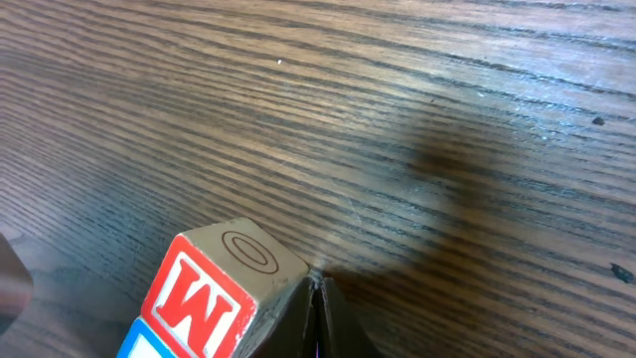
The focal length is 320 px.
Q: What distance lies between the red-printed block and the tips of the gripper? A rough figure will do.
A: I estimate 3 cm.
